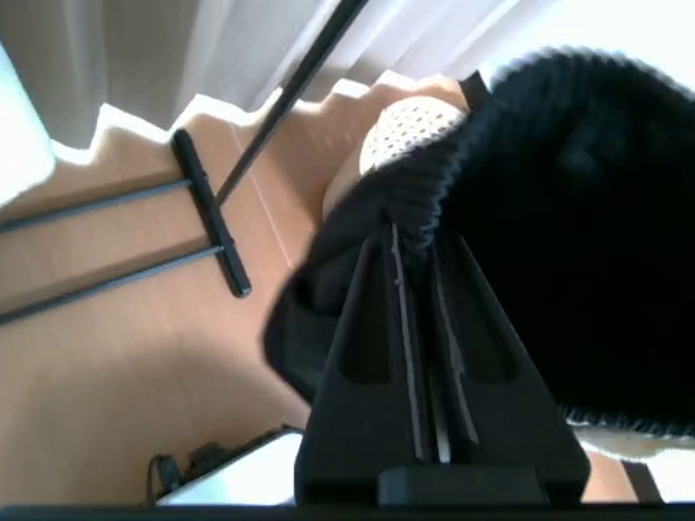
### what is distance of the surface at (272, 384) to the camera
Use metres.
1.075 metres

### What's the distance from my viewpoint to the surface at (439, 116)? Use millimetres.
1091 millimetres

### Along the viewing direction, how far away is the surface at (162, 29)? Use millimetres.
746 millimetres

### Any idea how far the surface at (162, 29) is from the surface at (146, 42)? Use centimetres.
5.6 centimetres

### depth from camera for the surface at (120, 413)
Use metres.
0.936 metres

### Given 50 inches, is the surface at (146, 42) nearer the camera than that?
yes

